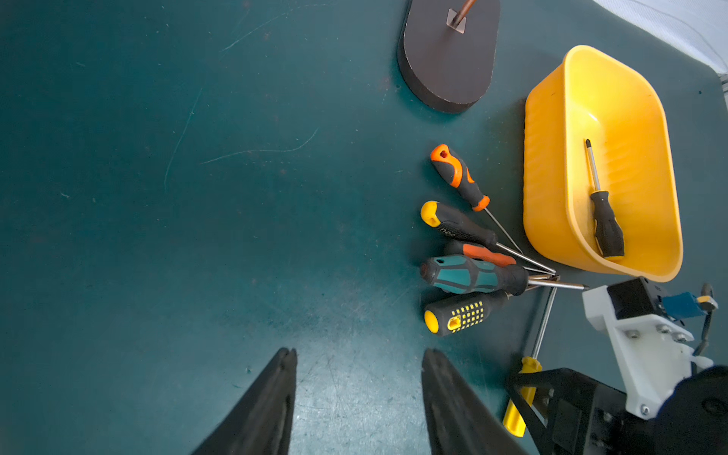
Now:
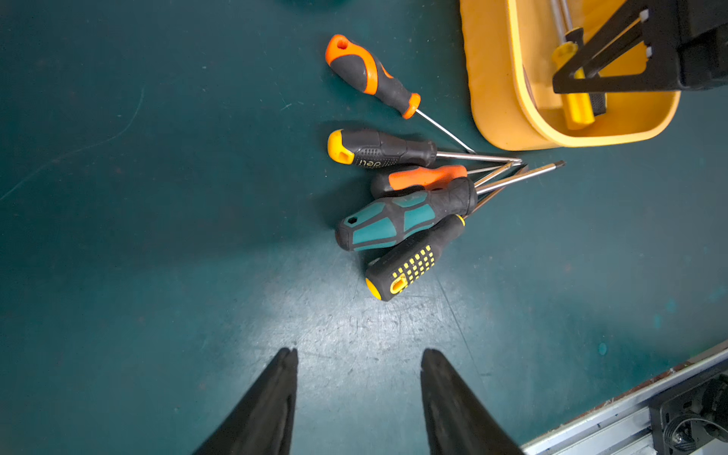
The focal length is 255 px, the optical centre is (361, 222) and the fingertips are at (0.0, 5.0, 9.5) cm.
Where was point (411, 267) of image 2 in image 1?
[466, 313]
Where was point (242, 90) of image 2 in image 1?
[373, 152]
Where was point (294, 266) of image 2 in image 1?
[372, 286]
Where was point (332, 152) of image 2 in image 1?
[424, 215]
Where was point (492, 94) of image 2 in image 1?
[544, 212]
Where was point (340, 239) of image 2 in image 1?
[425, 272]
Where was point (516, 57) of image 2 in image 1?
[569, 193]
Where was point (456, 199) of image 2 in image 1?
[513, 278]
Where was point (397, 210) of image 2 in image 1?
[474, 267]
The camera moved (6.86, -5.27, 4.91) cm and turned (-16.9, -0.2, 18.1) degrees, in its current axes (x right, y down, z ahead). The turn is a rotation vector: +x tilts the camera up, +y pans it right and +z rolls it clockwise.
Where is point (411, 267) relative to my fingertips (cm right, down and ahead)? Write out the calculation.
Same point in image 1: (466, 313)
Lens distortion: small
With the camera's turn undone = (466, 313) rotated by (16.9, 0.2, -18.1) degrees = (474, 200)
Parallax in y = 200 - 267 = -67 px
Pixels from centre = 200 - 222 = -22 px
Depth = (focal length × move down - pixels from centre × move ahead) / parallax = (255 × (-5.27) - (-22) × 4.91) / (-67) = (-1343.85 - (-108.02)) / (-67) = -1235.83 / (-67) = 18.4 cm
Right of the camera ≈ 3.6 cm
Down from the camera ≈ 3.0 cm
From the fingertips = (right, down, depth) - fingertips = (3.6, 3.0, 18.4) - (0.0, 5.0, 9.5) = (3.6, -2.0, 8.9) cm
Would closing now pinch that exact spot? no
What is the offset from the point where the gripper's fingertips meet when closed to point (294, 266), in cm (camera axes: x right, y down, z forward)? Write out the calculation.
Same point in image 1: (372, 286)
Lens distortion: small
With the camera's turn undone = (372, 286) rotated by (16.9, 0.2, -18.1) degrees = (380, 204)
Parallax in x = 380 - 294 = 86 px
Pixels from centre = 380 - 361 = 19 px
Depth = (focal length × move right - pixels from centre × move ahead) / parallax = (255 × 6.86 - 19 × 4.91) / 86 = (1749.3 - 93.29) / 86 = 1656.01 / 86 = 19.3 cm
Right of the camera ≈ -5.1 cm
Down from the camera ≈ 3.1 cm
From the fingertips = (right, down, depth) - fingertips = (-5.1, 3.1, 19.3) - (0.0, 5.0, 9.5) = (-5.1, -1.9, 9.8) cm
Would closing now pinch that exact spot? no
